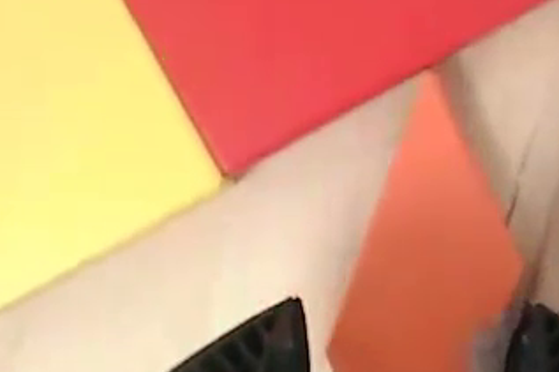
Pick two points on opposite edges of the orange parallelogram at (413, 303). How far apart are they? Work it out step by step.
True size ~ 2.4 cm
Edge pixels: (350, 281), (486, 329)
Size in pixels = sqrt((486 - 350)**2 + (329 - 281)**2) = 144 px
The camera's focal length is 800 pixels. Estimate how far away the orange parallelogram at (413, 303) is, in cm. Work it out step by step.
Depth = focal length * true size / size in pixels = 800 * 2.4 / 144 = 13.3 cm
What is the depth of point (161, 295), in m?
0.145
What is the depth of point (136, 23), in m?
0.139
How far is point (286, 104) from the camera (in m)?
0.137
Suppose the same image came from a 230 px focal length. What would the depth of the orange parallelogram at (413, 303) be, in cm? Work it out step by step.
Depth = focal length * true size / size in pixels = 230 * 2.4 / 144 = 3.8 cm
